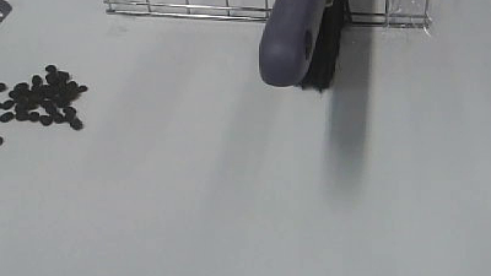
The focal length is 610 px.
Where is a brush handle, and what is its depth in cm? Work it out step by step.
Pixel: (290, 33)
Endpoints: (274, 4), (320, 20)
Size in pixels = sqrt((320 - 274)^2 + (20 - 4)^2) = 49 px
Actual size: about 3.0 cm
Depth = focal length * actual size / size in pixels = 610 * 3.0 / 49 = 37.3 cm
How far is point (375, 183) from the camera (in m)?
0.446
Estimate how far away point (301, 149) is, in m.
0.466
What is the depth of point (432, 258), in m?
0.406
